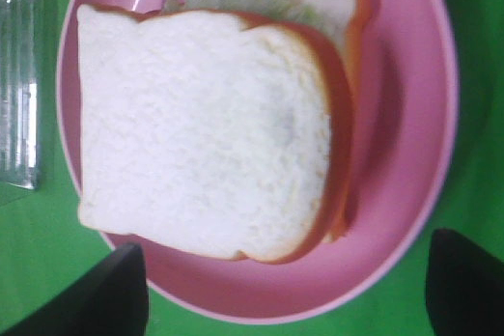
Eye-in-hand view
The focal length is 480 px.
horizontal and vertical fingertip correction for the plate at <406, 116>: 57mm right; 11mm up
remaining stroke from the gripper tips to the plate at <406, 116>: 95mm
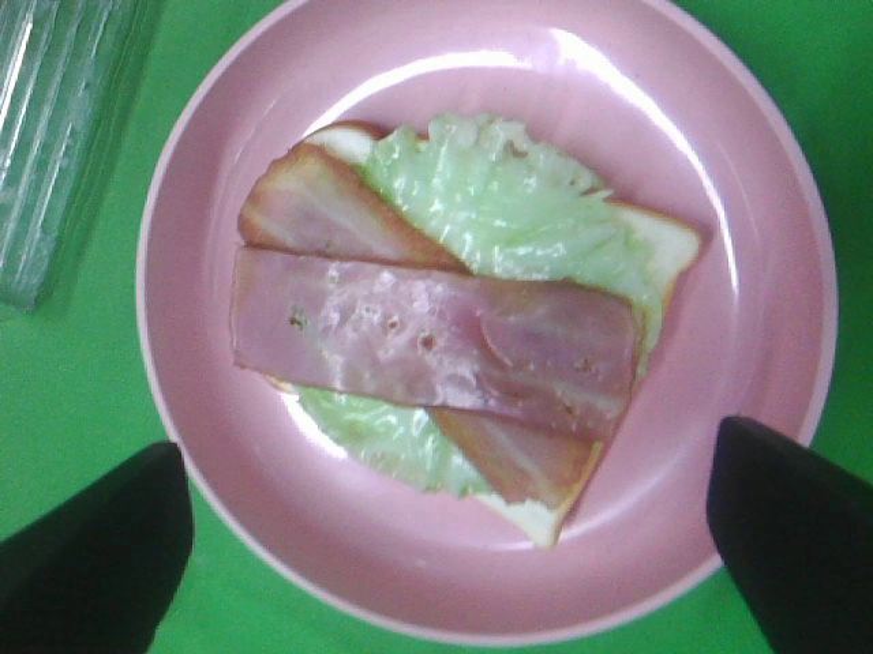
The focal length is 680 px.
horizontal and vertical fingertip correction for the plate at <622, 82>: 59mm right; 61mm up
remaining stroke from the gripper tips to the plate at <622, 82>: 116mm
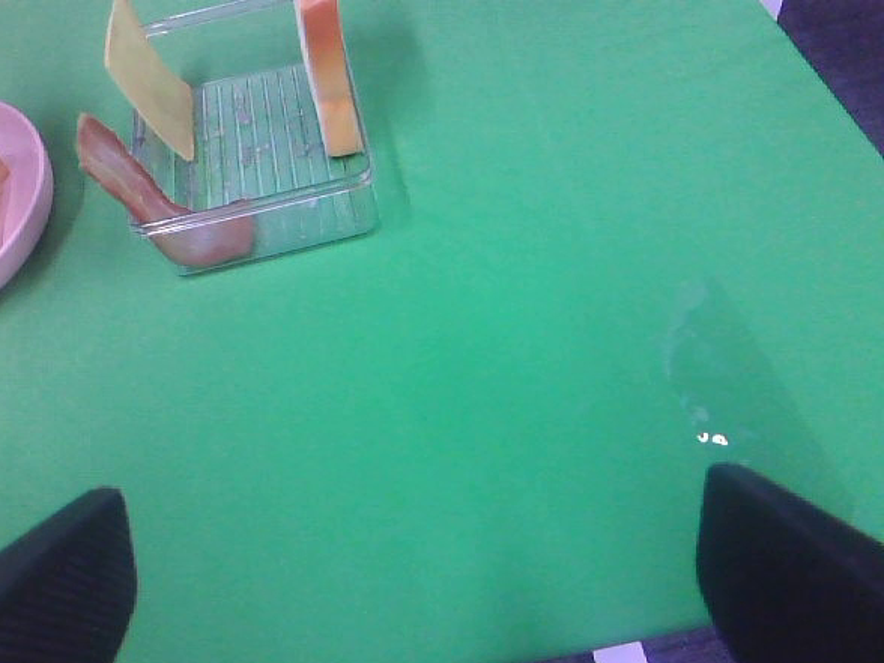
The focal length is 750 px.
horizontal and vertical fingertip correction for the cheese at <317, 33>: 37mm left; 78mm up
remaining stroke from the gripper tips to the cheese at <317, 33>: 320mm
